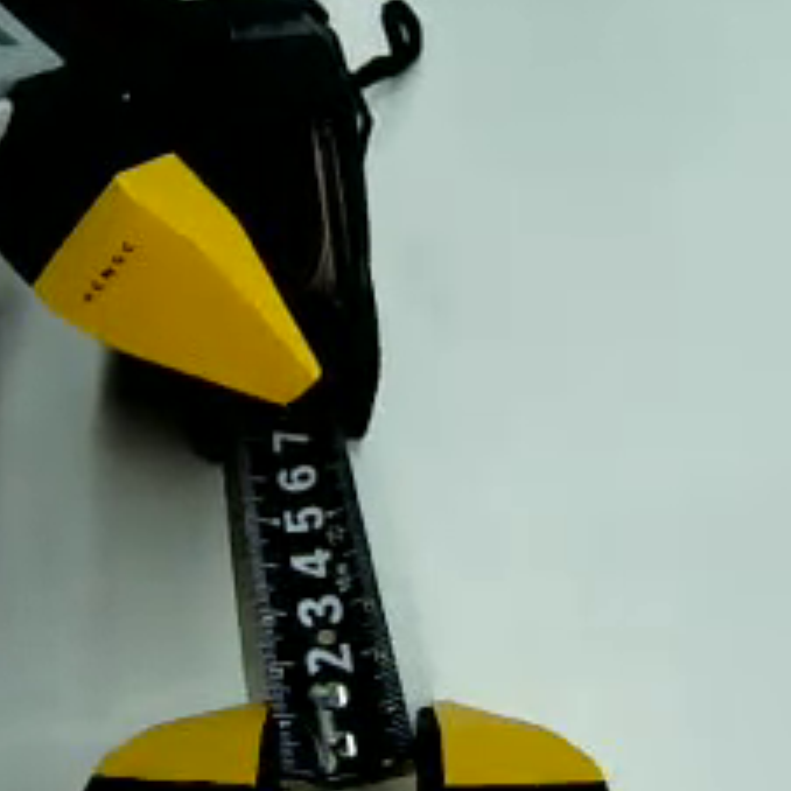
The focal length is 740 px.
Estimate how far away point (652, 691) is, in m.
0.126
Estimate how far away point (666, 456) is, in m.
0.163
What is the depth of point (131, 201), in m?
0.108
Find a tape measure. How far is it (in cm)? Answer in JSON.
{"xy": [316, 621], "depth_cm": 12.0}
